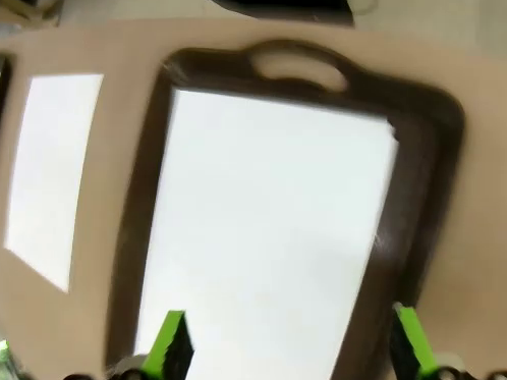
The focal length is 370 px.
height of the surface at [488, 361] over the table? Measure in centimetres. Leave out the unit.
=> 0.0
